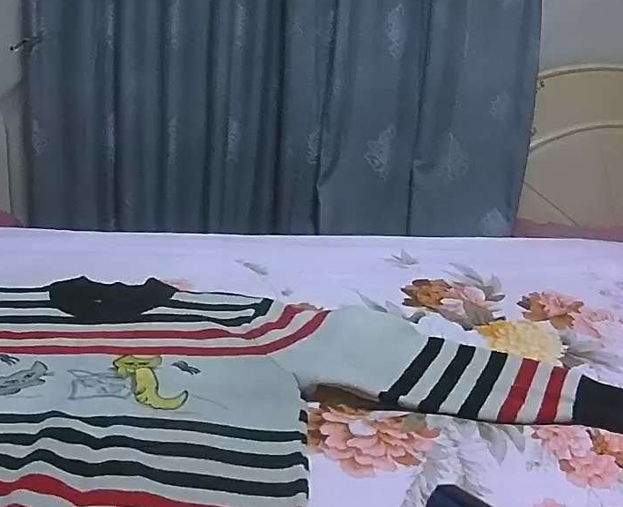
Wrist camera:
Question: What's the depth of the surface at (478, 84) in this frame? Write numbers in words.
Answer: One hundred ninety centimetres.

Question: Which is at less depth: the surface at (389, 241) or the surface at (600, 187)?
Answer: The surface at (389, 241).

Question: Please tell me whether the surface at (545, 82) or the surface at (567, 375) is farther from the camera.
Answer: The surface at (545, 82).

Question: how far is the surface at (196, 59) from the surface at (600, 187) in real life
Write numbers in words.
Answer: One hundred forty-three centimetres.

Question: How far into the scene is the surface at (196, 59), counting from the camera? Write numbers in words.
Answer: One hundred ninety-one centimetres.

